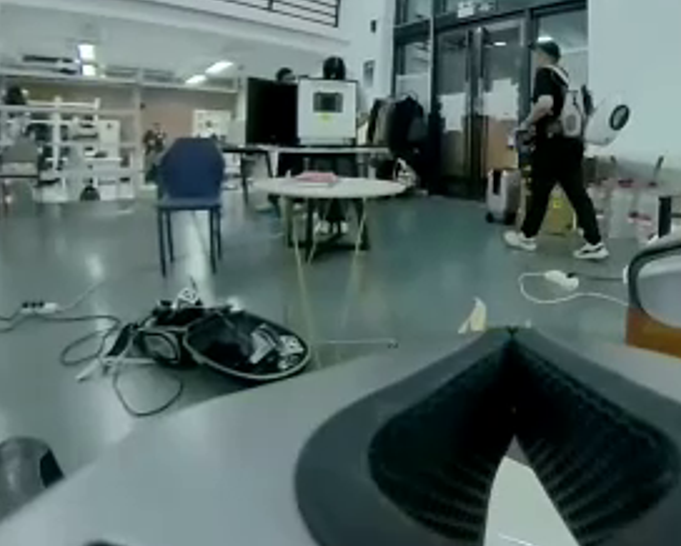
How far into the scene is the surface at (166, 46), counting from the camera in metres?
5.54m
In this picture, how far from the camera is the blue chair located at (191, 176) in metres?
2.67m
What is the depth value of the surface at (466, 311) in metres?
1.85m
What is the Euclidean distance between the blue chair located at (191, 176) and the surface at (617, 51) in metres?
3.79m
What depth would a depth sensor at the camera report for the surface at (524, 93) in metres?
3.73m
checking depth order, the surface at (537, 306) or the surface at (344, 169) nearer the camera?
the surface at (537, 306)
